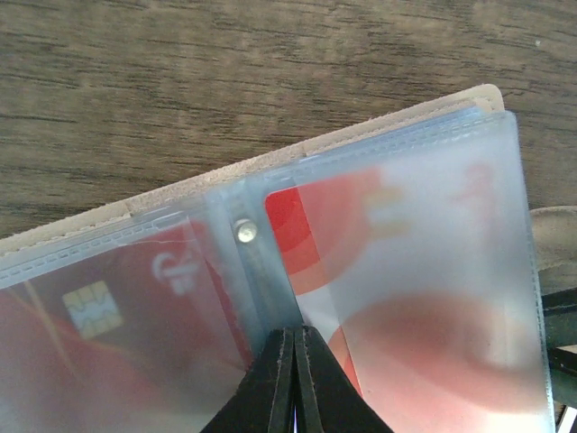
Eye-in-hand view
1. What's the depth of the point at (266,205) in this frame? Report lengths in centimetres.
8.3 cm.
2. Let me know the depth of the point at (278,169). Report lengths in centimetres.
8.3 cm.
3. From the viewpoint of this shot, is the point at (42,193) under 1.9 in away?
Nope.
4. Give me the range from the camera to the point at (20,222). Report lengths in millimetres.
77 mm.
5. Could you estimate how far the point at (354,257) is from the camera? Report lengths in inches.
3.5 in.
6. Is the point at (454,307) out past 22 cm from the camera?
Nope.
